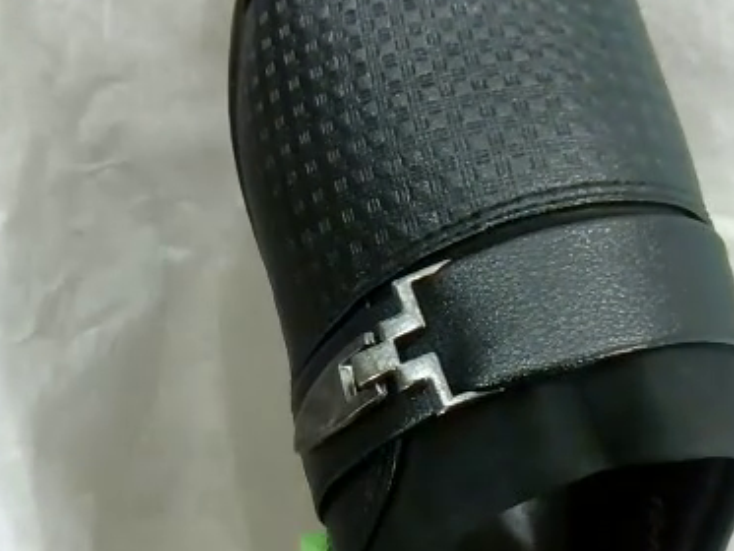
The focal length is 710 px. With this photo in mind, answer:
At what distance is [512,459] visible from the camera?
0.092 meters

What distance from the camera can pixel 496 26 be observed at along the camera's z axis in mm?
109

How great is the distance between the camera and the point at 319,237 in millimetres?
114

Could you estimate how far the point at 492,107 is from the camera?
4.23 inches

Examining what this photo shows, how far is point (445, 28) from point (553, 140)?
0.081 ft

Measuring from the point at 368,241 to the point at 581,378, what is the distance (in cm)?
3.8

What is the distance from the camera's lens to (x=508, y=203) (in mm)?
104

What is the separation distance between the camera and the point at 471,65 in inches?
4.27

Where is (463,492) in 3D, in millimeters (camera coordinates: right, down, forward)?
(14, 30, 94)

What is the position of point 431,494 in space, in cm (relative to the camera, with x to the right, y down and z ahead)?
(0.9, 3.0, 9.5)

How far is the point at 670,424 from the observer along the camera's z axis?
3.60 inches

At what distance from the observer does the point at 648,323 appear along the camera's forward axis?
0.315ft

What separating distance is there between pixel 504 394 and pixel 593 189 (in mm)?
34

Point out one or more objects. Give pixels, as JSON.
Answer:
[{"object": "silver buckle", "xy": [388, 361]}]

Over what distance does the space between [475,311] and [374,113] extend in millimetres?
35
